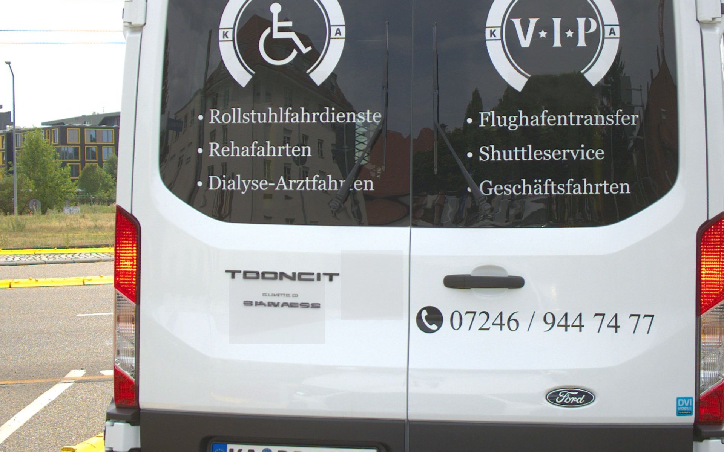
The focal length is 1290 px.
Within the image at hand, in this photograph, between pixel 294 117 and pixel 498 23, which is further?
pixel 294 117

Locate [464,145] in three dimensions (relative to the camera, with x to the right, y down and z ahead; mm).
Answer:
(305, -220, 3770)

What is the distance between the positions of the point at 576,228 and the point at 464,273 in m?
0.38

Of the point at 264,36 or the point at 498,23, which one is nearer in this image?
the point at 498,23

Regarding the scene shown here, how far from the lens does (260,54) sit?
3.85 meters

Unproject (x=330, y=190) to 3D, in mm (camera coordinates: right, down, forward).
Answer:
(-92, -96, 4066)

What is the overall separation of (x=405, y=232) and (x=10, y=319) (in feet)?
36.6

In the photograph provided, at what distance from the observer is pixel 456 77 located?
12.6ft

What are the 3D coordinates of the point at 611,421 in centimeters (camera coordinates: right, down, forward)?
(73, 58, 376)

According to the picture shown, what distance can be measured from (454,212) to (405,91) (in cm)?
39

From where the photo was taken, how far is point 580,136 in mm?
3772

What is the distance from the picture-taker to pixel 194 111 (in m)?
4.85

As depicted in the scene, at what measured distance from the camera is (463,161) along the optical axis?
12.4 ft

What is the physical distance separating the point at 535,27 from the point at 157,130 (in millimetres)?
1201

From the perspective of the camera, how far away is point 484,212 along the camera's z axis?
3.73 m

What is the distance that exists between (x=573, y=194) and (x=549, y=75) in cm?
36

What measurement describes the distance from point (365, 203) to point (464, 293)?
40 centimetres

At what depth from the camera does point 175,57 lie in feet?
13.1

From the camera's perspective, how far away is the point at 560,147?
3.82 m

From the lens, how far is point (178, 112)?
13.1 feet
